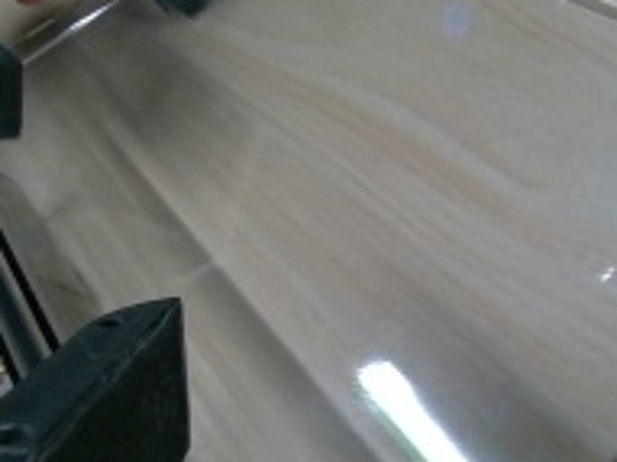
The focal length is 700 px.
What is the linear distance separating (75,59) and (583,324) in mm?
205

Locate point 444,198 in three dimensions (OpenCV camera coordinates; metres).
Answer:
(0.028, -0.007, 0.143)

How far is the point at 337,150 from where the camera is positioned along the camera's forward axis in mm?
167

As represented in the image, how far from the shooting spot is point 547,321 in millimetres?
119

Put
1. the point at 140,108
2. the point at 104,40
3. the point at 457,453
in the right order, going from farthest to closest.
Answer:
the point at 104,40, the point at 140,108, the point at 457,453

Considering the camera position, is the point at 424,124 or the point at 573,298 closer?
the point at 573,298

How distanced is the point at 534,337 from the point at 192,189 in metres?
0.104

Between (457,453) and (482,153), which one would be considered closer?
(457,453)

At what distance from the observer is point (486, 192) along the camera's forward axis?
138 millimetres

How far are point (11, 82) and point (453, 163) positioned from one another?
9.5cm

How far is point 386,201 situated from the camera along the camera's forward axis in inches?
5.96

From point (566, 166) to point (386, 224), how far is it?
0.039 m

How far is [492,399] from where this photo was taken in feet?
0.388

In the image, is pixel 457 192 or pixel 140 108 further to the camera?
pixel 140 108

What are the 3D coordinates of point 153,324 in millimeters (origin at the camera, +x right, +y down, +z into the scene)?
(-18, 11, 87)

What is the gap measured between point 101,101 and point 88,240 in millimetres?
53

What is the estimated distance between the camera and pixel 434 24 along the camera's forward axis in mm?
167

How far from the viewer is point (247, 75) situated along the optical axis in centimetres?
19.9

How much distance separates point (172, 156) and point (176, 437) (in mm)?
125

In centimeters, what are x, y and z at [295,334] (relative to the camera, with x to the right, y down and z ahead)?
(-0.2, 2.2, 14.9)

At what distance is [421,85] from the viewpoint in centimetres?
16.1

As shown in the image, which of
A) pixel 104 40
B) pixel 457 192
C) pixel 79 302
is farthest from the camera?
pixel 104 40

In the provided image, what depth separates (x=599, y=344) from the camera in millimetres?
112
